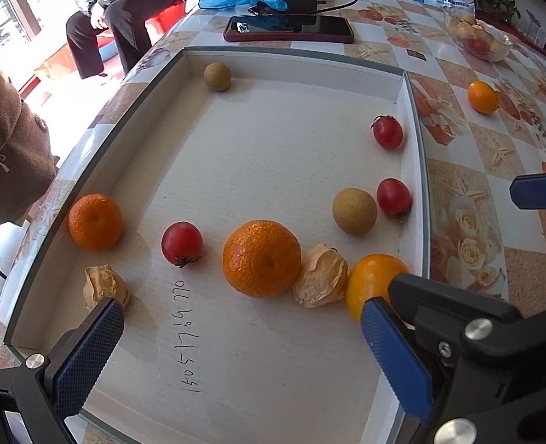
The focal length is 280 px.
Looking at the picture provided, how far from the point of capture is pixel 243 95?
9.05 inches

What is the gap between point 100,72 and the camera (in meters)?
1.17

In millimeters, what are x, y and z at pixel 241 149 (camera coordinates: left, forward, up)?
(22, 199, 52)

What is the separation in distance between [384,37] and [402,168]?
23.6 centimetres

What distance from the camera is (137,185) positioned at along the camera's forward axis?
0.608 feet

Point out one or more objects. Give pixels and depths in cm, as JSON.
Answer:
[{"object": "tray", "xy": [414, 145], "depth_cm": 16.2}]

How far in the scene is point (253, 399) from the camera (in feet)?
0.40

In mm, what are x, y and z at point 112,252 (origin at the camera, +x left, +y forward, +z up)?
(103, 160, -20)

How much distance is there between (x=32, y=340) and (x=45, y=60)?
1.72 meters

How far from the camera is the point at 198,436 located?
110 mm

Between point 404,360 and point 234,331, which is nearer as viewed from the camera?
point 404,360

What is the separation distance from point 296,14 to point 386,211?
0.33 meters

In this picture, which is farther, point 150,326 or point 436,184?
point 436,184

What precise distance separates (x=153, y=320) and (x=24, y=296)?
87 mm

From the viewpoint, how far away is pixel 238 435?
0.11 m

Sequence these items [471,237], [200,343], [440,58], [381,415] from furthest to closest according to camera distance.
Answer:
[440,58]
[471,237]
[200,343]
[381,415]

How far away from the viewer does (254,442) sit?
0.11 meters

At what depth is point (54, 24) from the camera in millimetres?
922
